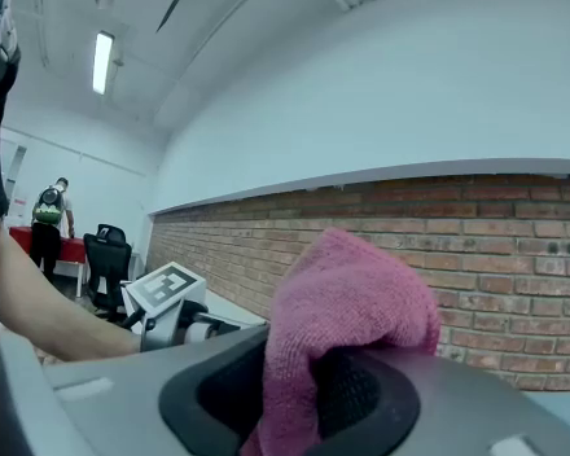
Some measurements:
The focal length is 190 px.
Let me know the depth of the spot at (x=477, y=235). Approximately 1.5 feet
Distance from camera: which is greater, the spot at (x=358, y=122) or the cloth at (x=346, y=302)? The spot at (x=358, y=122)
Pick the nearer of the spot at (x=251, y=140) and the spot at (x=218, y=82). The spot at (x=251, y=140)
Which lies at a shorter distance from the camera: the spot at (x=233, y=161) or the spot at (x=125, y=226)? The spot at (x=233, y=161)
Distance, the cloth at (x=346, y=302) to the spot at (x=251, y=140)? Approximately 4.2 feet
